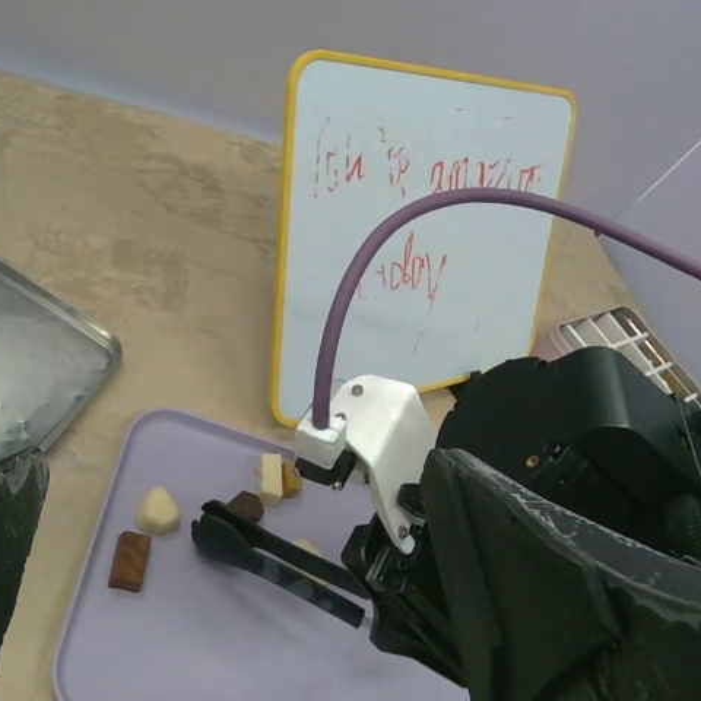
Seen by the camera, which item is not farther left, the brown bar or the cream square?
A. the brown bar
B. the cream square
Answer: B
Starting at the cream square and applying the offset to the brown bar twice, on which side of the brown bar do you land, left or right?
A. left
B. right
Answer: A
